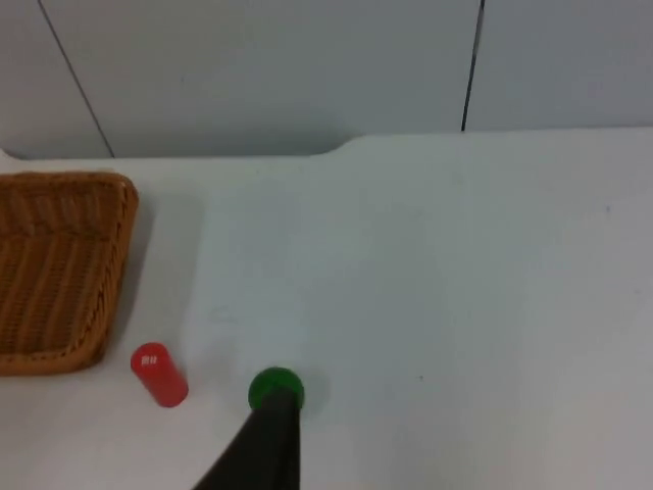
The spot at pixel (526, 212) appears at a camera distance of 0.62 m.
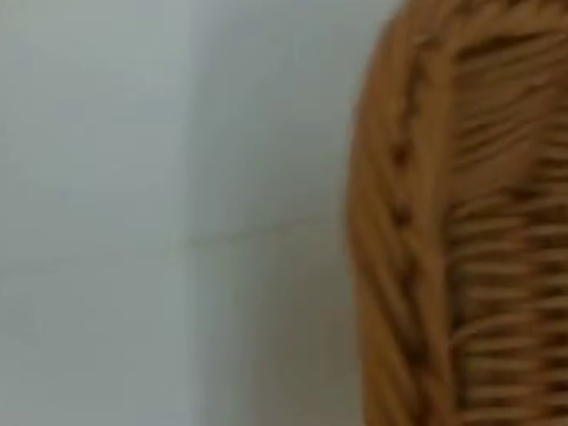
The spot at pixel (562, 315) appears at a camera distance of 0.23 m.
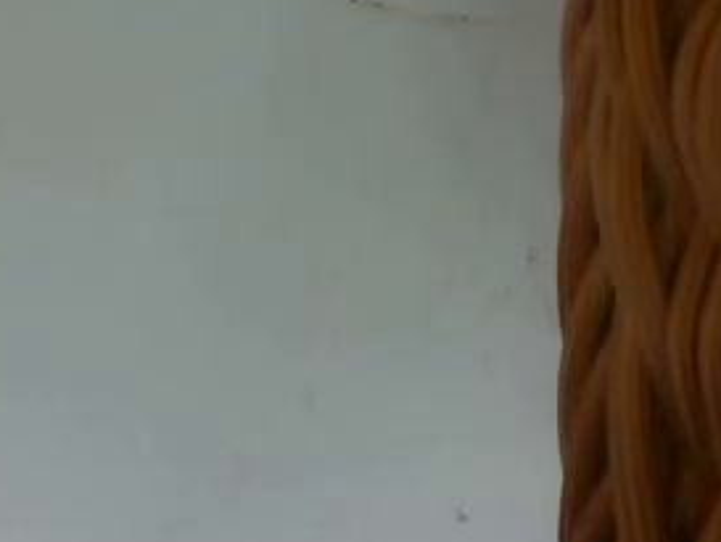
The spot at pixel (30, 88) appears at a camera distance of 0.37 m.
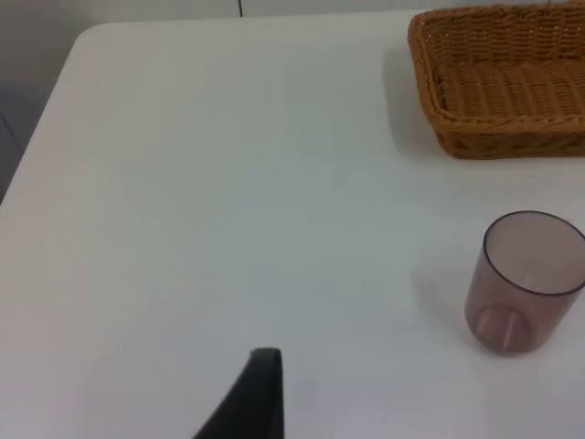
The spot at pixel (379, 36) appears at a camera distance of 0.71 m.
